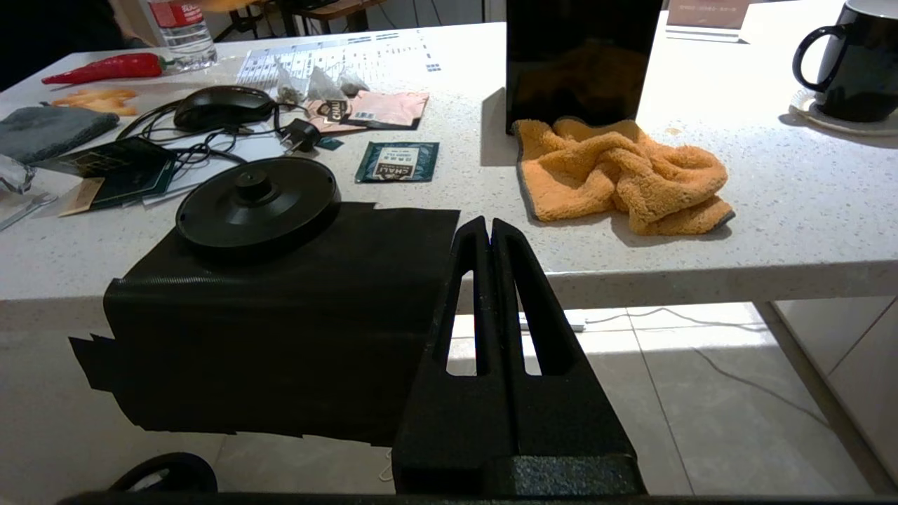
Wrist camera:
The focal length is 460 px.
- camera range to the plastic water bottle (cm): 66.4
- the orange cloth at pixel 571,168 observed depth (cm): 39.1
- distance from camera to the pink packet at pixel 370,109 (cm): 53.7
